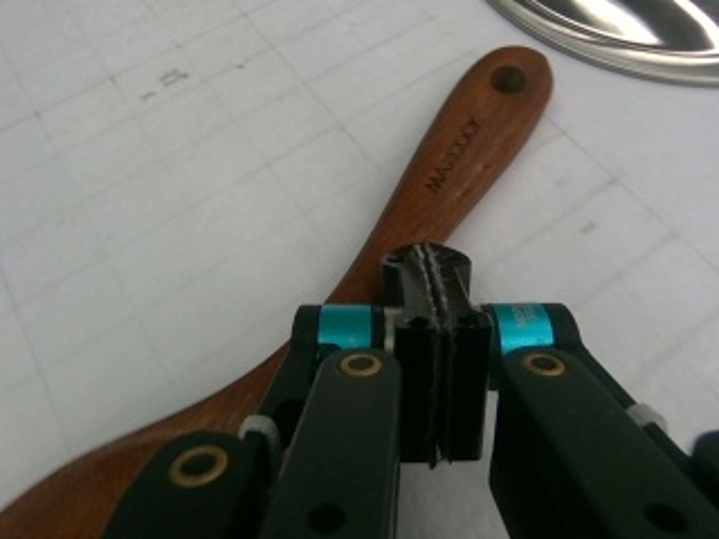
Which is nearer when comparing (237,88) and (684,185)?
(684,185)

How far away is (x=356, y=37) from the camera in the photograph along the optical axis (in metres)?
0.152

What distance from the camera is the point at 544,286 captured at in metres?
0.111

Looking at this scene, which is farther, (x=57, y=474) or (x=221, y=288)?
(x=221, y=288)

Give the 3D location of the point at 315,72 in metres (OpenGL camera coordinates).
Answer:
(-0.013, 0.059, -0.146)

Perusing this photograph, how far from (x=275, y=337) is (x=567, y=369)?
0.216ft

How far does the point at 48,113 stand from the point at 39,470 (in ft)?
0.334

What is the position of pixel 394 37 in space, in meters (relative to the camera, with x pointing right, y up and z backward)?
(0.011, 0.072, -0.150)

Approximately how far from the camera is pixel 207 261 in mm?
120

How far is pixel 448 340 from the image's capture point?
72 millimetres

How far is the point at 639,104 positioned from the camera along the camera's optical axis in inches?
5.21

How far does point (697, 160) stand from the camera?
0.123 metres

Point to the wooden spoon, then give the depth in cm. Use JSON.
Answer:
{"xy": [457, 169], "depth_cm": 10.7}

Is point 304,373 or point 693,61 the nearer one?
point 304,373

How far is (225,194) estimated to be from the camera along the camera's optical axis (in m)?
0.129

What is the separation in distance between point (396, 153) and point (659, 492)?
0.102 meters

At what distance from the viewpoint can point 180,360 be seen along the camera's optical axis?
110 millimetres

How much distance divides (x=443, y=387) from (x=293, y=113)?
0.096 meters
